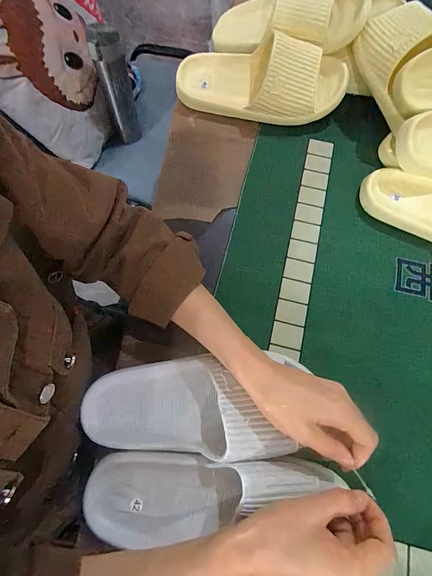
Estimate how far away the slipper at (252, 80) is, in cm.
46.6
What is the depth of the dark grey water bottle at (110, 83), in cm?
67.4
